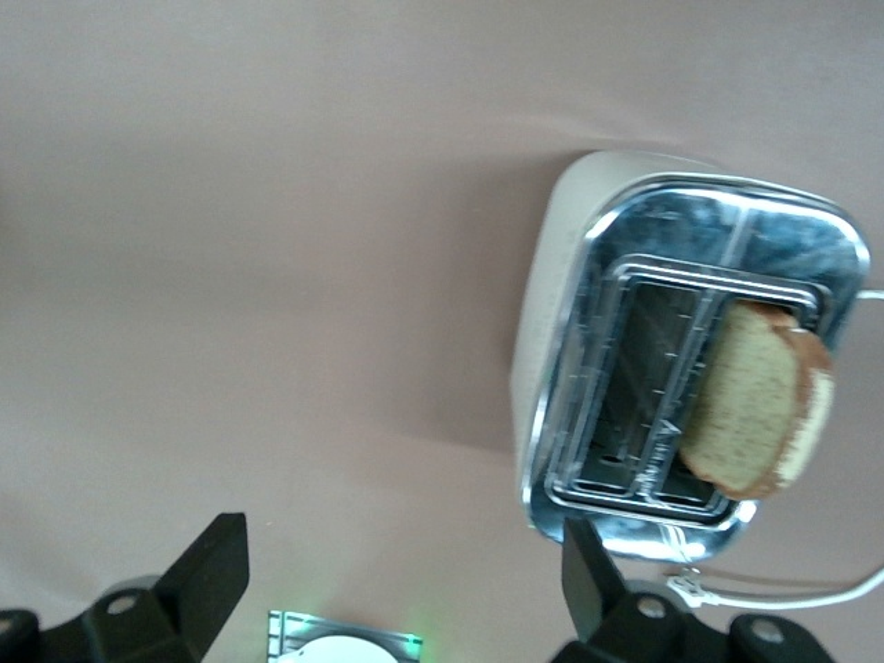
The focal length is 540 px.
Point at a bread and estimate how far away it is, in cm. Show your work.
Position in the image: (757, 401)
Edge pixels: (730, 498), (793, 317)
Size in pixels = sqrt((793 - 730)^2 + (498 - 317)^2) = 192 px
True size: about 10.5 cm
Distance = focal length * true size / size in pixels = 540 * 10.5 / 192 = 29.5 cm
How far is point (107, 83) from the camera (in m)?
0.432
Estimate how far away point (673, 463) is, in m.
0.339
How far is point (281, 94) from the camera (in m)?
0.426
